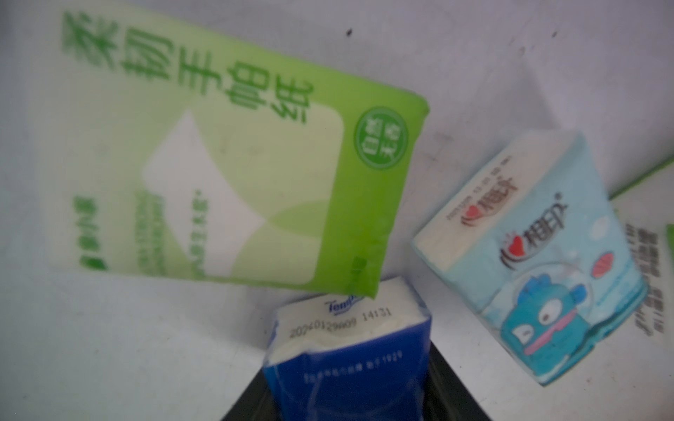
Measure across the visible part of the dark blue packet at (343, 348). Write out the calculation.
True size ≈ 4.6 cm
Edges: (268, 348), (429, 348)
Size in pixels = 429 - 268 = 161 px
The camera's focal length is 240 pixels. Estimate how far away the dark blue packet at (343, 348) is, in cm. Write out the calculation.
Depth = focal length * true size / size in pixels = 240 * 4.6 / 161 = 6.9 cm
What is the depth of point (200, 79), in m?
0.044
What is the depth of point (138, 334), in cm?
8.2
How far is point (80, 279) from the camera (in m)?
0.073
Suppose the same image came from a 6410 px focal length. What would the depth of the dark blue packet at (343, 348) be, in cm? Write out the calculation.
Depth = focal length * true size / size in pixels = 6410 * 4.6 / 161 = 183.1 cm
